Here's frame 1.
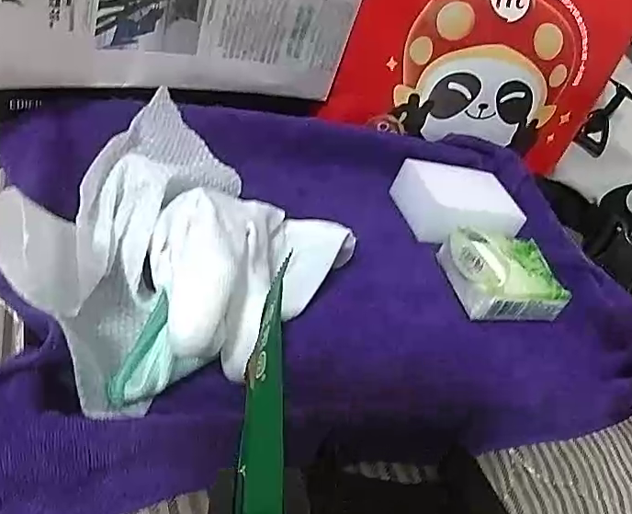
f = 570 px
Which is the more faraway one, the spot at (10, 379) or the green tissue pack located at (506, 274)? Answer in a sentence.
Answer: I'd go with the green tissue pack located at (506, 274).
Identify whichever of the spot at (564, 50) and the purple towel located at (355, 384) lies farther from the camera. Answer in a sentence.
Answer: I'd go with the spot at (564, 50).
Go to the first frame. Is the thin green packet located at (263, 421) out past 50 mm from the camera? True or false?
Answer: true
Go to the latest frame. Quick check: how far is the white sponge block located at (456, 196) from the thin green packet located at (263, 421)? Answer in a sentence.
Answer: I get 274 mm.
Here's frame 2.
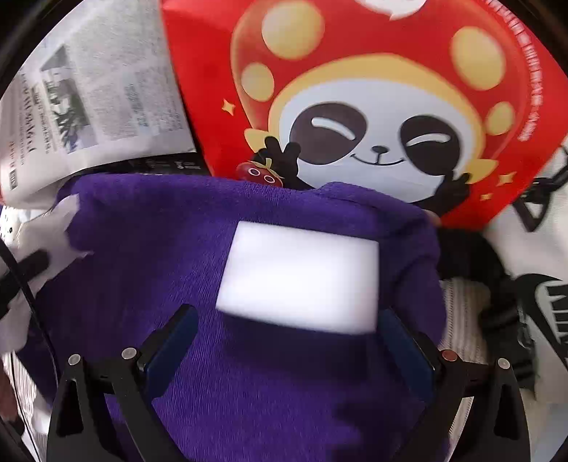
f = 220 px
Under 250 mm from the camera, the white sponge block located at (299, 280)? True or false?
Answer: true
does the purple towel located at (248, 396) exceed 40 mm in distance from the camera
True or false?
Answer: true
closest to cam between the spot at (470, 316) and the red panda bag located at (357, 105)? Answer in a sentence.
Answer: It looks like the red panda bag located at (357, 105) is nearer.
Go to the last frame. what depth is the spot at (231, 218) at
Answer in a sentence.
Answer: The depth is 144 mm.
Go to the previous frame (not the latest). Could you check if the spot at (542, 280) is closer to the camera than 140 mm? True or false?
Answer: false
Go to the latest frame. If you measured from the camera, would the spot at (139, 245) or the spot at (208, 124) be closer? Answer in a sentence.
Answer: Pretty sure it's the spot at (208, 124).
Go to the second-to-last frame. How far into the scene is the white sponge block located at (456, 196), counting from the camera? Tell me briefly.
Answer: About 351 mm from the camera.
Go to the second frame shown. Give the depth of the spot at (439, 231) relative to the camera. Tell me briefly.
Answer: Roughly 135 mm.
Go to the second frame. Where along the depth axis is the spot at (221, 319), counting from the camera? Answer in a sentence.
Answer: I'd estimate 126 mm.
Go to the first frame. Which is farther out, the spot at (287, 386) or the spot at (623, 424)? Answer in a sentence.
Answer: The spot at (623, 424) is further.
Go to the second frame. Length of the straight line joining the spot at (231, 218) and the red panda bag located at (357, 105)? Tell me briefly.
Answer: Estimated: 102 mm.
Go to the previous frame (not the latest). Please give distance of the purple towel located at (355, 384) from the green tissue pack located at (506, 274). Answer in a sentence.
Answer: I'd say 123 mm.
